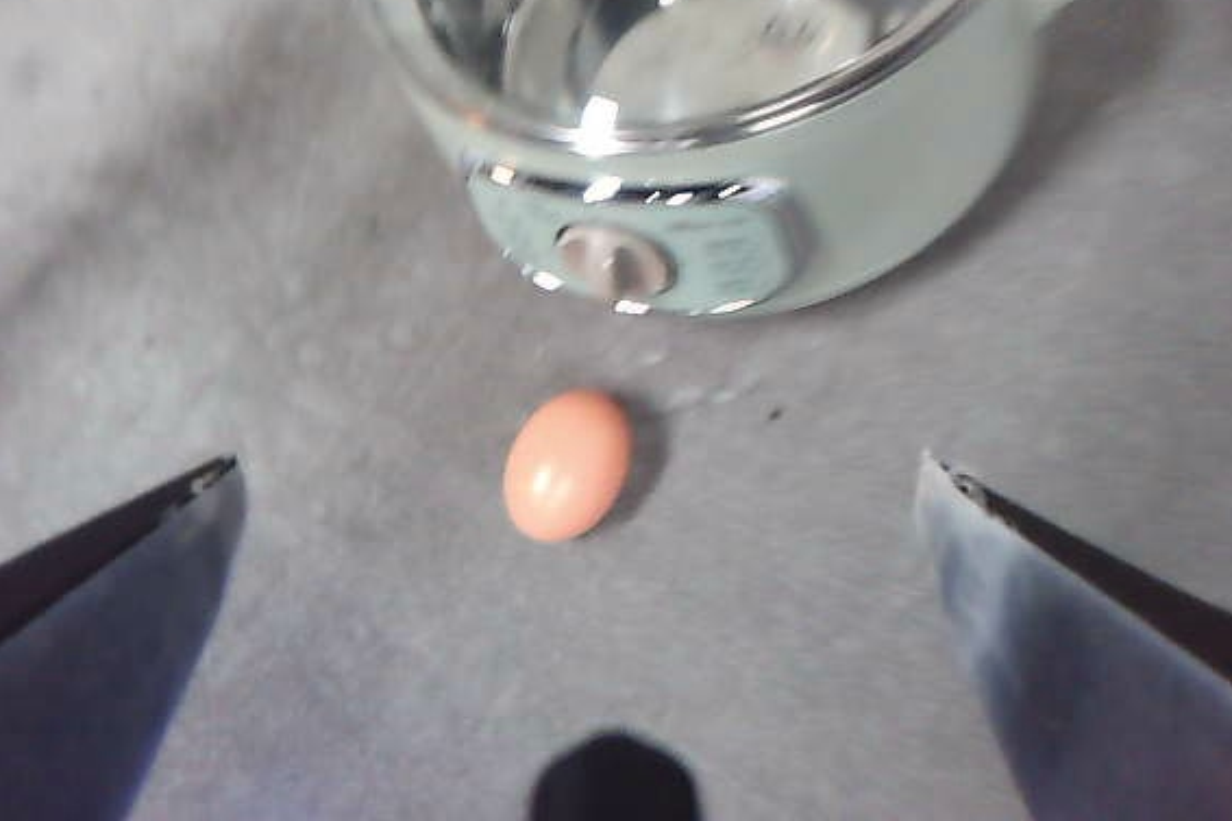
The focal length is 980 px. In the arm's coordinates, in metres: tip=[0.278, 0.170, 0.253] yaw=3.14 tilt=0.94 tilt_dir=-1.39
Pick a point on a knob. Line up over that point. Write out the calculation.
Knob: pixel (612, 264)
Where the gripper would land: (762, 727)
Error right in the picture ≈ -0.029 m
Error up in the picture ≈ 0.125 m
Picture right, in the arm's axes = (cos(yaw), sin(yaw)) = (cos(3.14), sin(3.14)) = (-1.000, 0.002)
Picture up, in the arm's axes = (-sin(yaw), cos(yaw)) = (-0.002, -1.000)
Move = error right * picture right + error up * picture up = -0.029 * (-1.000, 0.002) + 0.125 * (-0.002, -1.000) = (0.029, -0.125) m
New position = tip + move = (0.278, 0.170) + (0.029, -0.125) = (0.307, 0.045) m
Length of the move = sqrt(0.029^2 + (-0.125)^2) = 0.128 m
Lined up already (within 0.02 m)? 0.128 >= 0.02, so no
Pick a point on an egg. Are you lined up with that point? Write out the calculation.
Egg: pixel (569, 456)
Where the gripper would land: (762, 727)
Error right in the picture ≈ -0.058 m
Error up in the picture ≈ 0.086 m
Picture right, in the arm's axes = (cos(yaw), sin(yaw)) = (cos(3.14), sin(3.14)) = (-1.000, 0.002)
Picture up, in the arm's axes = (-sin(yaw), cos(yaw)) = (-0.002, -1.000)
Move = error right * picture right + error up * picture up = -0.058 * (-1.000, 0.002) + 0.086 * (-0.002, -1.000) = (0.058, -0.086) m
New position = tip + move = (0.278, 0.170) + (0.058, -0.086) = (0.336, 0.084) m
Length of the move = sqrt(0.058^2 + (-0.086)^2) = 0.104 m
Lined up (within 0.02 m)? 0.104 >= 0.02, so no
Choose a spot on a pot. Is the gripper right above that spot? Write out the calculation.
Pot: pixel (708, 25)
Where the gripper would land: (762, 727)
Error right in the picture ≈ 0.002 m
Error up in the picture ≈ 0.293 m
Picture right, in the arm's axes = (cos(yaw), sin(yaw)) = (cos(3.14), sin(3.14)) = (-1.000, 0.002)
Picture up, in the arm's axes = (-sin(yaw), cos(yaw)) = (-0.002, -1.000)
Move = error right * picture right + error up * picture up = 0.002 * (-1.000, 0.002) + 0.293 * (-0.002, -1.000) = (-0.003, -0.293) m
New position = tip + move = (0.278, 0.170) + (-0.003, -0.293) = (0.275, -0.123) m
Length of the move = sqrt((-0.003)^2 + (-0.293)^2) = 0.293 m
Lined up (within 0.02 m)? 0.293 >= 0.02, so no
